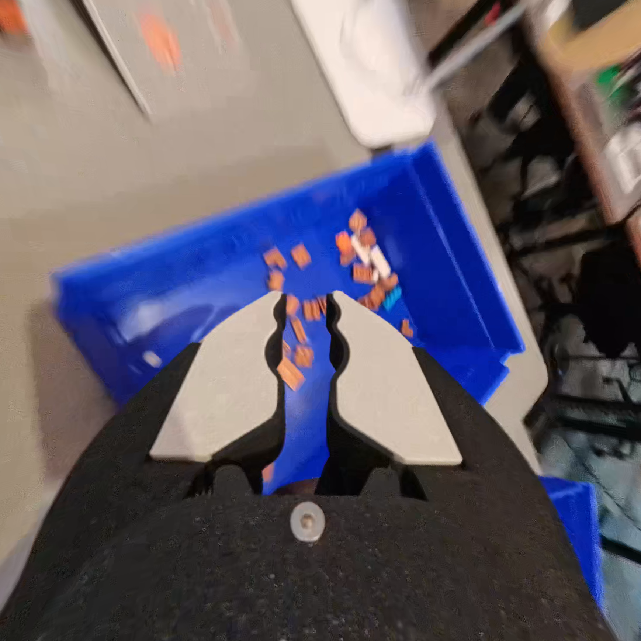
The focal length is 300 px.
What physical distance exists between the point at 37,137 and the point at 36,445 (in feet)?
0.681

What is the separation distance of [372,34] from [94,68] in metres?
0.333

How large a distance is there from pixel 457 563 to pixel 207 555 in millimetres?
38

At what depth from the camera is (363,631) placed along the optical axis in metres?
0.041

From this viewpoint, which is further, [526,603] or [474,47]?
[474,47]

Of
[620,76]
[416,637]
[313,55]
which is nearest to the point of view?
[416,637]

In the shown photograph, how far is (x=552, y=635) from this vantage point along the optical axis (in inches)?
1.65

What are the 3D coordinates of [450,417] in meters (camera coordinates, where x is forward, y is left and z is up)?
(0.075, -0.032, -0.024)

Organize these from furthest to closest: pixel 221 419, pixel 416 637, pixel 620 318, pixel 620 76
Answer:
pixel 620 318 > pixel 620 76 > pixel 221 419 > pixel 416 637

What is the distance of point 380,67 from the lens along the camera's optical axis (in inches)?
14.70

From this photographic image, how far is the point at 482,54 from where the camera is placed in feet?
7.537

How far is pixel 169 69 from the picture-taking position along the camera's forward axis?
0.787 feet

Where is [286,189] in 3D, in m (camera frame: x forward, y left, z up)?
(0.294, 0.035, 0.131)

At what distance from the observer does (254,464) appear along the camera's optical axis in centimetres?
7.2

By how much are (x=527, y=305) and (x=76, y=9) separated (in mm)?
2318

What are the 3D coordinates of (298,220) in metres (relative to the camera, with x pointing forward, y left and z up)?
(0.233, 0.018, 0.079)

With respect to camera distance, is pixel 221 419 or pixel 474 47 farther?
pixel 474 47

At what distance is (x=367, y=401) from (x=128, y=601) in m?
0.056

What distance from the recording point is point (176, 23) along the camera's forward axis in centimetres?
24.0

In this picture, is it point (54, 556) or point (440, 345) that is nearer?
point (54, 556)

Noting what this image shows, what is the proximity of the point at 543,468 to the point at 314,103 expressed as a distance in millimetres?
2438

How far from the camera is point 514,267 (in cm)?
192.7

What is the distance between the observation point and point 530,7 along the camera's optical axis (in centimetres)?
28.1
